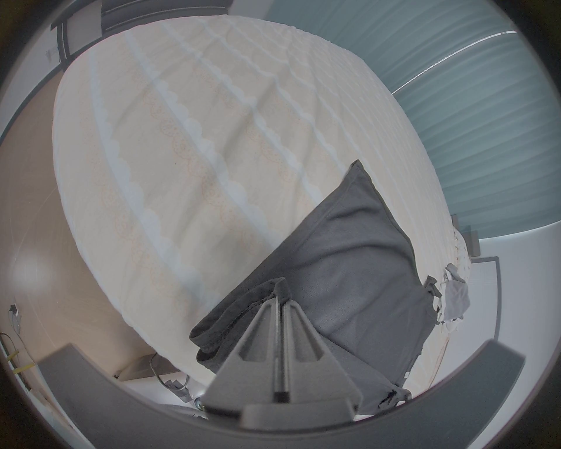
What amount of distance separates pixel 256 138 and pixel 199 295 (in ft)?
0.528

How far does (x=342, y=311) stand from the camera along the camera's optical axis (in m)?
0.155

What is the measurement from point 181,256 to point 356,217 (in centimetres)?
20.1

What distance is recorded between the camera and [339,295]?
6.17 inches

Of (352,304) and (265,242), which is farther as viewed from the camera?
(352,304)

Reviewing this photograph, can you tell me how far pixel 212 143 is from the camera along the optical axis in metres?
0.127

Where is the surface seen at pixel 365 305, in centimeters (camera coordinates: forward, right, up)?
(17.4, 11.7, -11.0)

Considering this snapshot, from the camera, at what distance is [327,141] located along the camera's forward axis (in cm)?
20.2

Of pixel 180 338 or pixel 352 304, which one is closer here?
pixel 180 338

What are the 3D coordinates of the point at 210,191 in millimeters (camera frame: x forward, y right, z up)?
(123, -59, 28)

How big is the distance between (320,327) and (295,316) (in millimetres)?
100

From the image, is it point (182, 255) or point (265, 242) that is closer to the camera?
point (182, 255)

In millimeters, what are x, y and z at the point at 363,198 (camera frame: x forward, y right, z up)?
(201, 121, 37)

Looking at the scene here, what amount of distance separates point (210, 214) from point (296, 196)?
3.47 inches

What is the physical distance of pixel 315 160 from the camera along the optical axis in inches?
7.20

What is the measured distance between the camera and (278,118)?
0.169 meters

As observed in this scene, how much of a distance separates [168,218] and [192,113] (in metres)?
0.111

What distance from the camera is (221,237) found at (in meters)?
0.121

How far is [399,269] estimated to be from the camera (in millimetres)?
227

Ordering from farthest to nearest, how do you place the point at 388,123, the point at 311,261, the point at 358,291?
the point at 388,123 > the point at 358,291 > the point at 311,261

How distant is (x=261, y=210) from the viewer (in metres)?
0.141

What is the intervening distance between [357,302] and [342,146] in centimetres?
22.8

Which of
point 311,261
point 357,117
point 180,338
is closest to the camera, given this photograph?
point 180,338
